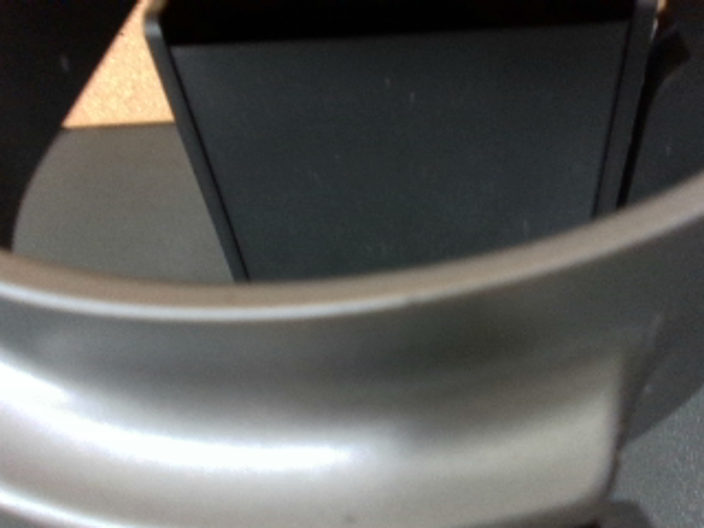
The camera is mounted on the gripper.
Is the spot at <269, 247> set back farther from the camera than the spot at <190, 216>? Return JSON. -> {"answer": false}
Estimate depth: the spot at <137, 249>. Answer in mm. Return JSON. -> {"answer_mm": 456}
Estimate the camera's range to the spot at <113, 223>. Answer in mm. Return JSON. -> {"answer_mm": 478}
